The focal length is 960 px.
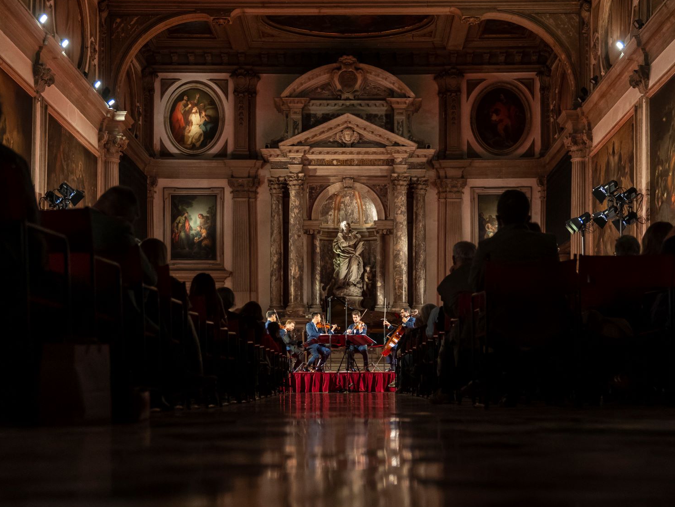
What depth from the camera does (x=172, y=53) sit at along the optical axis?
71.7 feet

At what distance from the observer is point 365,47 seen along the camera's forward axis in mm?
22148

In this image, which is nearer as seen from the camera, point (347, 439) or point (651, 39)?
point (347, 439)

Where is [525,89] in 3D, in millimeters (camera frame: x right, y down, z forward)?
(4270, -3732, 21899)

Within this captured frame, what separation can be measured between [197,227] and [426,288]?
5.39m

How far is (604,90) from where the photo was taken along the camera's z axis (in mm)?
15363

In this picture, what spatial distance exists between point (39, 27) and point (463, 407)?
9352 mm

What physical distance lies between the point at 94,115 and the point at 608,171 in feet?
28.4

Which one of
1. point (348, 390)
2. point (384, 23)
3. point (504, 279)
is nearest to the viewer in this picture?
point (504, 279)

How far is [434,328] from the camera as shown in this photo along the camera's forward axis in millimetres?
8099

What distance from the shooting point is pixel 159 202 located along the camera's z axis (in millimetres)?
21887

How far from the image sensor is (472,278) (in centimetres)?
548

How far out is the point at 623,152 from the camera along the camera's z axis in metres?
14.5

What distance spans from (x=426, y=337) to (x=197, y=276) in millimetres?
2463

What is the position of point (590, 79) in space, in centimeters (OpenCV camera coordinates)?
(439, -302, 1670)

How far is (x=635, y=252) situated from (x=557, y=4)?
11.8m

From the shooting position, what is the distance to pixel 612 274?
5.49 m

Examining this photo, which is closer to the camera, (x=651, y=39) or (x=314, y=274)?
(x=651, y=39)

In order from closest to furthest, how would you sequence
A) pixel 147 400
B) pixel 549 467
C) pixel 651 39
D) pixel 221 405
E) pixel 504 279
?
pixel 549 467 < pixel 147 400 < pixel 504 279 < pixel 221 405 < pixel 651 39

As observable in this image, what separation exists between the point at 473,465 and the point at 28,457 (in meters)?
0.91

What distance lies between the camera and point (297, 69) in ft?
72.7

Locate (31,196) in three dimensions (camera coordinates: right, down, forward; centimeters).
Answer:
(-113, -21, 354)
